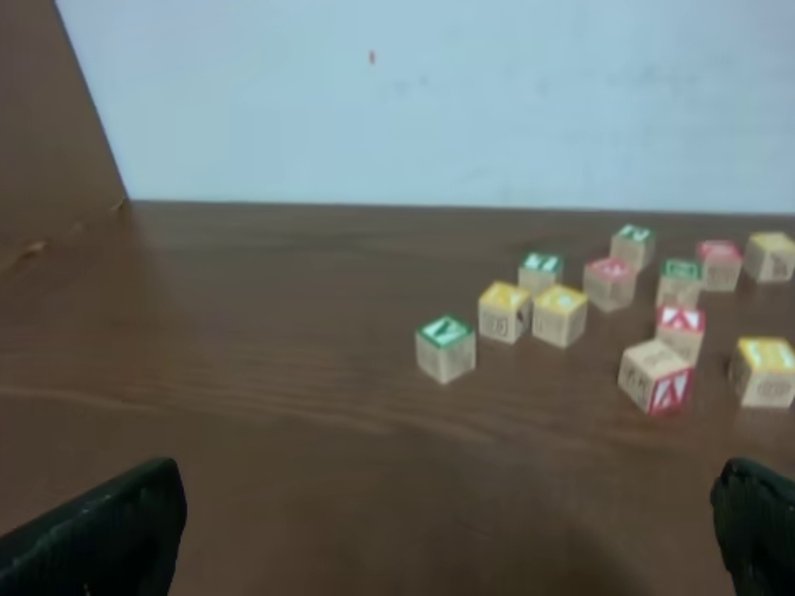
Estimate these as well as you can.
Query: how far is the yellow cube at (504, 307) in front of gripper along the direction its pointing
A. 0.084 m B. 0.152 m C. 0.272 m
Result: C
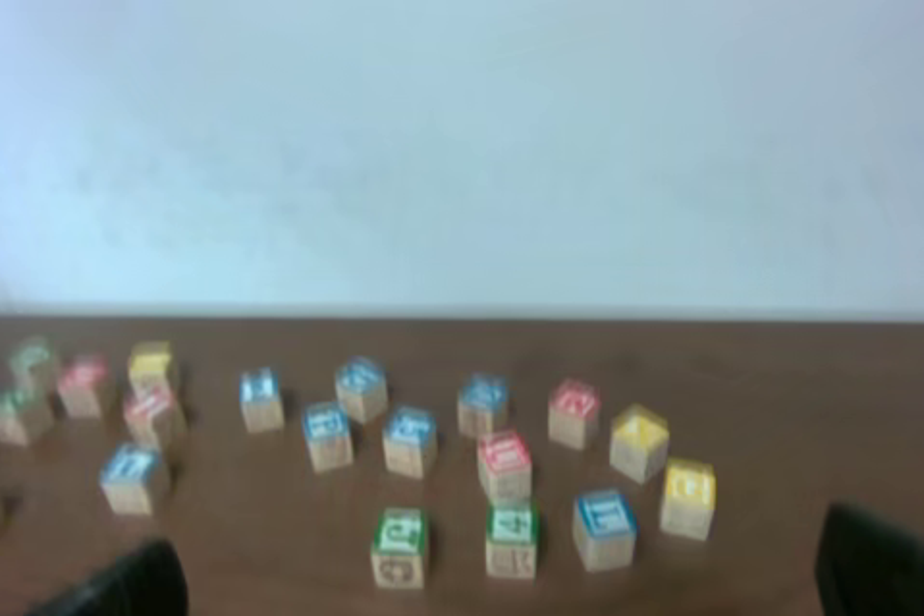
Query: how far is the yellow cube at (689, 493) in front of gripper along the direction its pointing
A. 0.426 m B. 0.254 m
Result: B
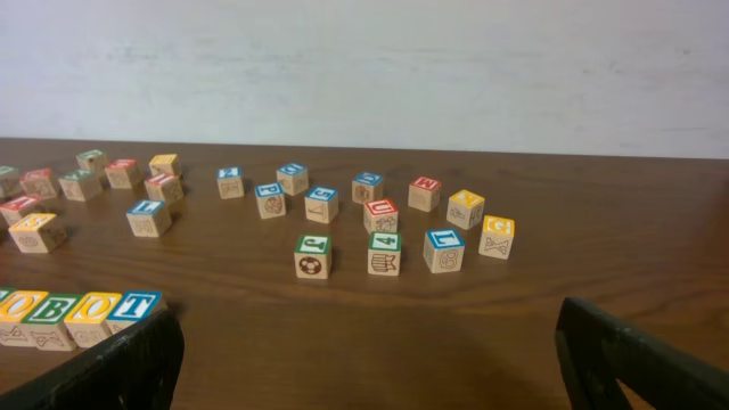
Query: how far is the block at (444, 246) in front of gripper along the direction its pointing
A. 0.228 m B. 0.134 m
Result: A
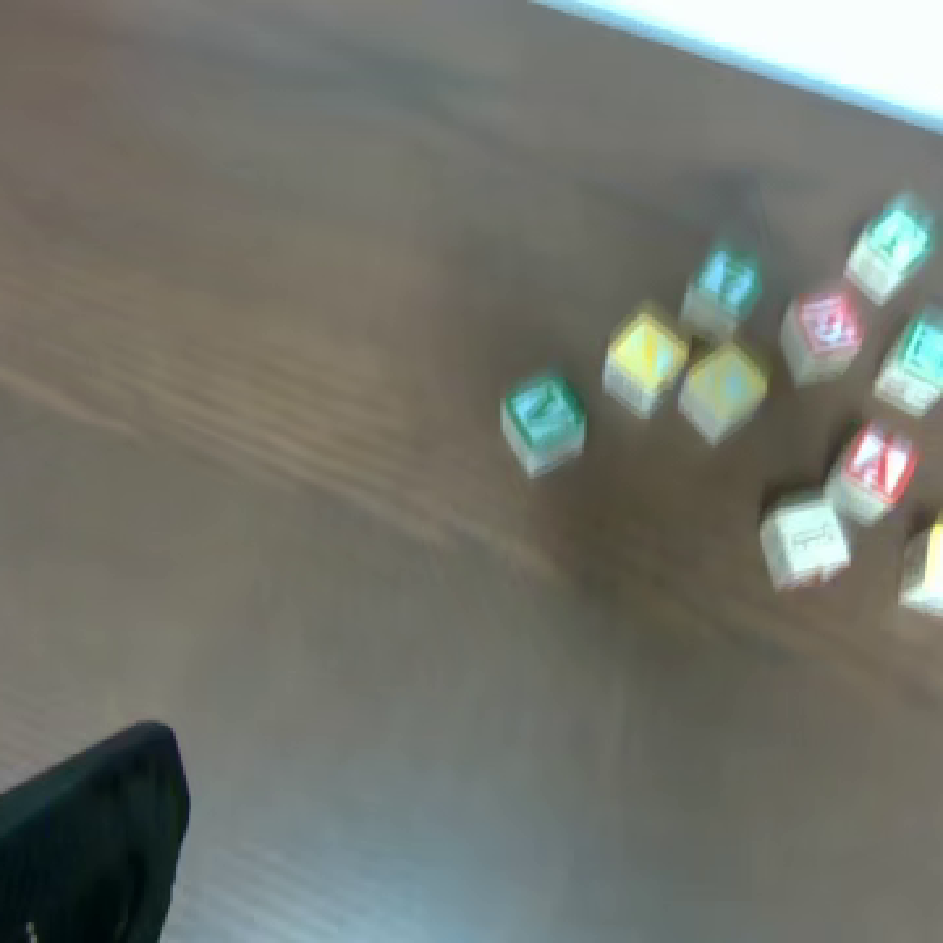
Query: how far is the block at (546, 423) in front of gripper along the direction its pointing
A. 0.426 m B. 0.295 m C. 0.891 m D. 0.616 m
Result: B
